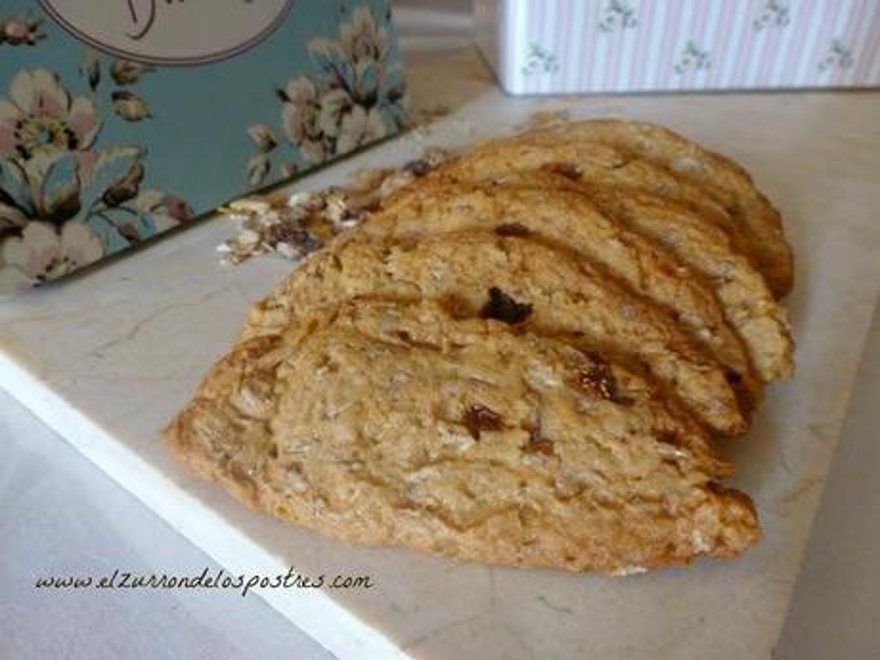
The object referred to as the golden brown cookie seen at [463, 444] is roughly 93mm long.
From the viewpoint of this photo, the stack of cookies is 206mm away.
